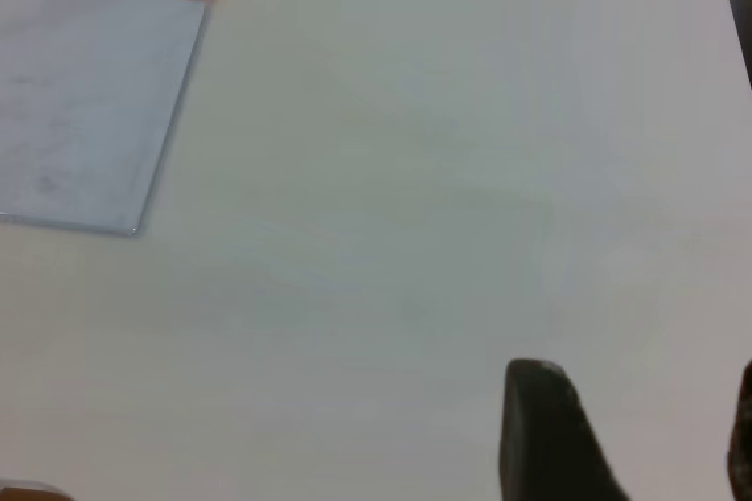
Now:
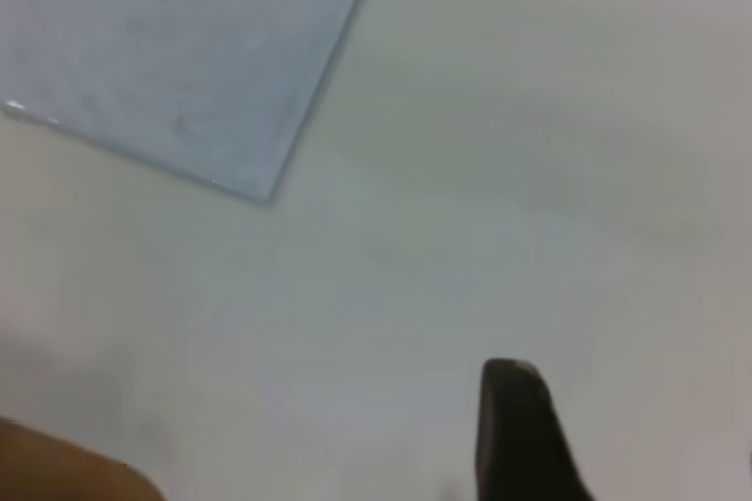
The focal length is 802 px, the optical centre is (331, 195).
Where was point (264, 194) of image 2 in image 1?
[132, 228]
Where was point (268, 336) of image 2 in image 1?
[155, 345]
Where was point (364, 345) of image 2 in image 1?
[244, 335]
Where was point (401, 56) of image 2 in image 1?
[235, 99]
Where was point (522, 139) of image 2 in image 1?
[349, 146]
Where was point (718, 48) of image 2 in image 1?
[488, 55]
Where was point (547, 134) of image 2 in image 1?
[369, 138]
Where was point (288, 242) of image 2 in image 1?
[161, 262]
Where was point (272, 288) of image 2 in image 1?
[152, 304]
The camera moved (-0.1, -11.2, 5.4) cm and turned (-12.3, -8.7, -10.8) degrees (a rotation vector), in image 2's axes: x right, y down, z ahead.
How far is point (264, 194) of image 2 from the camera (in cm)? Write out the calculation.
Match in image 1: (132, 228)
Lens distortion: small
Corrected for the turn = (132, 228) rotated by (12.3, 8.7, 10.8) degrees = (268, 30)
Disparity in y = 30 - 194 = -164 px
Pixels from centre = 30 - 195 = -165 px
Depth = (focal length · move down - pixels from centre · move ahead) / disparity = (802 · (-11.2) - (-165) · 5.4) / (-164) = (-8982.4 - (-891)) / (-164) = -8091.4 / (-164) = 49.3 cm
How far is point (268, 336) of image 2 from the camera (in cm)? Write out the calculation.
Match in image 1: (155, 345)
Lens distortion: small
Corrected for the turn = (155, 345) rotated by (12.3, 8.7, 10.8) degrees = (273, 147)
Disparity in y = 147 - 336 = -189 px
Pixels from centre = 147 - 195 = -48 px
Depth = (focal length · move down - pixels from centre · move ahead) / disparity = (802 · (-11.2) - (-48) · 5.4) / (-189) = (-8982.4 - (-259.2)) / (-189) = -8723.2 / (-189) = 46.2 cm
